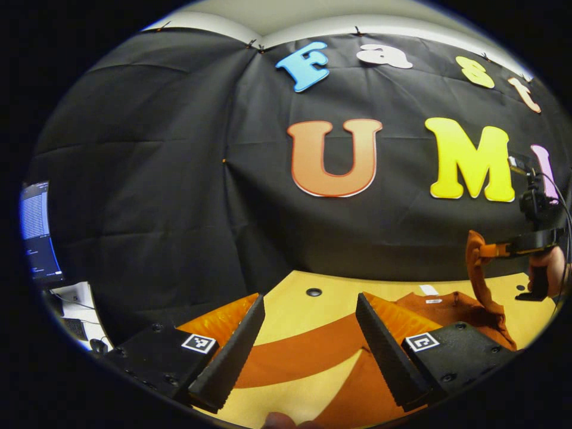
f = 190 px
distance from camera to the spot at [220, 208]? Use a full sentence. As far as I can tell, the spot at [220, 208] is 28.3 inches from the camera.
How much further away from here is the spot at [195, 309] than the light wooden table located at [291, 301]? Use a full sentence. The camera's distance to the spot at [195, 309] is greater than its distance to the light wooden table located at [291, 301] by 4.8 inches.
How far apart are the spot at [220, 208] and the spot at [195, 309] in real space, point to point? Use a full sentence. A straight line from the spot at [220, 208] to the spot at [195, 309] would be 19.3 inches long.
Say the depth of the spot at [286, 338]. Use a full sentence. The photo places the spot at [286, 338] at a depth of 13.7 inches.
What's the depth to the spot at [356, 265]? Use a full sentence. In camera coordinates, the spot at [356, 265] has a depth of 23.9 inches.
What distance is the spot at [338, 232] from the camera at? Use a full sentence. The photo places the spot at [338, 232] at a depth of 23.2 inches.
Guess how far the spot at [300, 233] is from the lens. Use a full sentence. The range from the camera to the spot at [300, 233] is 26.2 inches.
What is the depth value of the spot at [424, 191]? Use a full sentence. Relative to the camera, the spot at [424, 191] sits at a depth of 17.6 inches.
